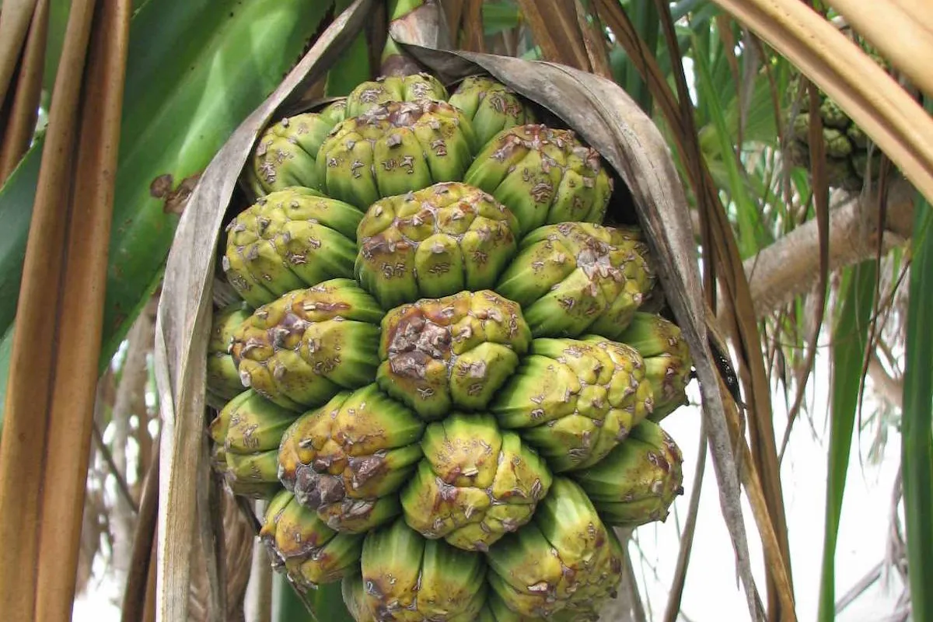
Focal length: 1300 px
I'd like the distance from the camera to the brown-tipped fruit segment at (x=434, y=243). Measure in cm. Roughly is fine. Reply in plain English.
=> Estimated at 51 cm.
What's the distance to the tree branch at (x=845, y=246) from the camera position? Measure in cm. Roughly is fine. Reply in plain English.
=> The tree branch at (x=845, y=246) sits about 97 cm away.
